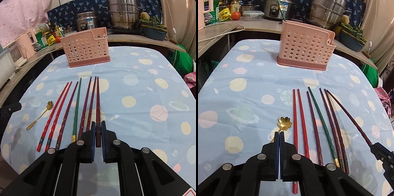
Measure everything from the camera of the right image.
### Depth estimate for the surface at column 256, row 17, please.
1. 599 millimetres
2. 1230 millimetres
1

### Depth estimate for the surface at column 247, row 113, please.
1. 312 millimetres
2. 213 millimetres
2

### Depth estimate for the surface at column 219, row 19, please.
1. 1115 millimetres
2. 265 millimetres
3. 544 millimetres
3

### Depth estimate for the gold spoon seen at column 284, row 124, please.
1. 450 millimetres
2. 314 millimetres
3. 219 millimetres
3

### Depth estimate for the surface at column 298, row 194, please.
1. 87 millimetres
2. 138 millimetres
2

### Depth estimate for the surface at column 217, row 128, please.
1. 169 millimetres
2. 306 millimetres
1

